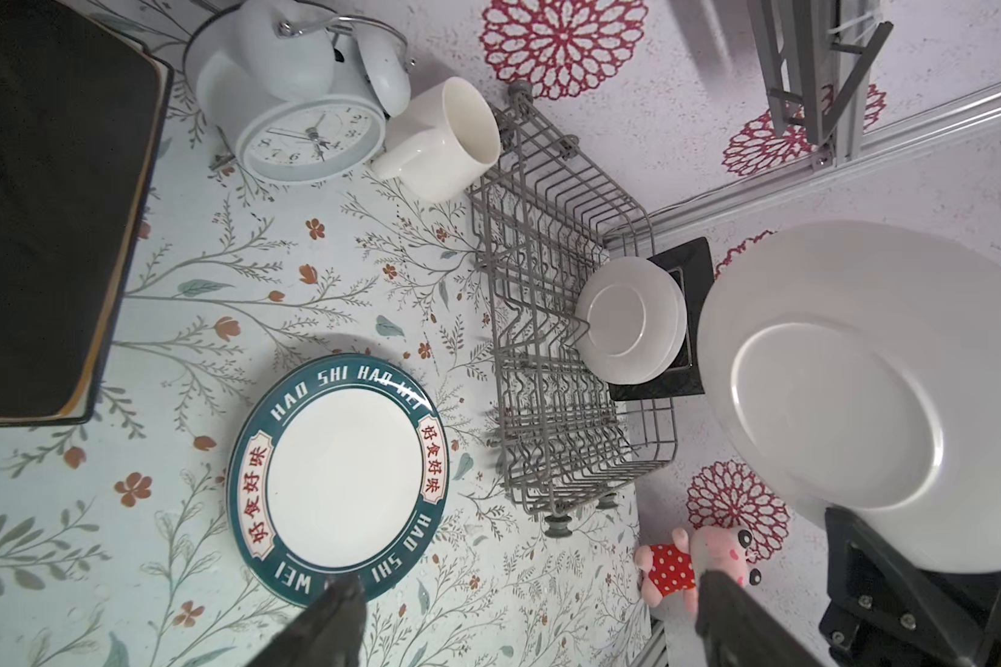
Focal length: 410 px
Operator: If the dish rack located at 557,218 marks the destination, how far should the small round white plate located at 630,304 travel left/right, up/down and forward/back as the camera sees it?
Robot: 10.5 centimeters left; 13.2 centimeters up; 4.3 centimeters forward.
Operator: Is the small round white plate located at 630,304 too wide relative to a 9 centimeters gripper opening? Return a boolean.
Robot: True
